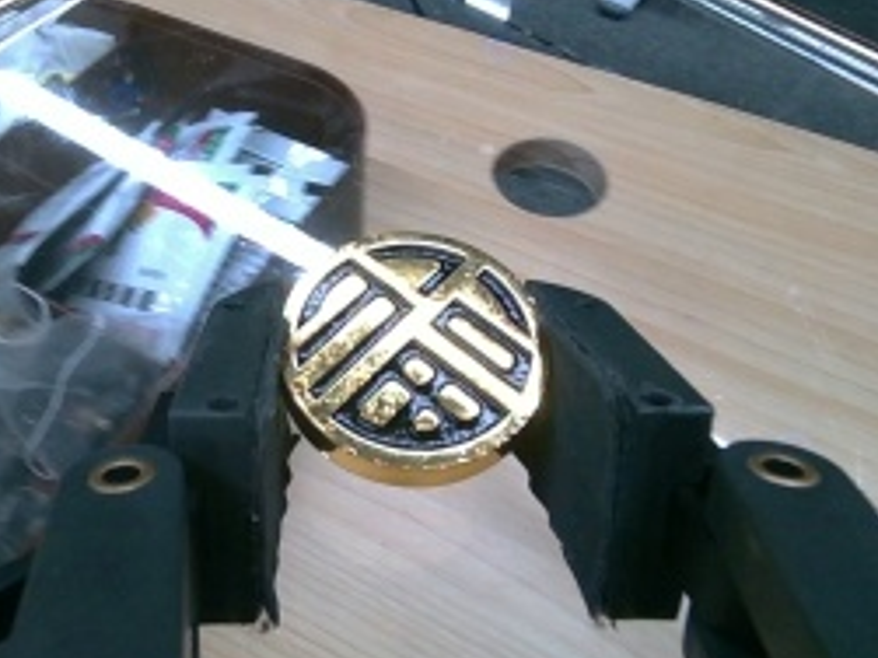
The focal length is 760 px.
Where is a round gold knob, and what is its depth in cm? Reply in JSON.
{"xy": [414, 365], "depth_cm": 8.9}
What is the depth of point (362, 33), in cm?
40.5
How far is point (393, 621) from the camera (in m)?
0.222
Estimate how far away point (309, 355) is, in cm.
9.0
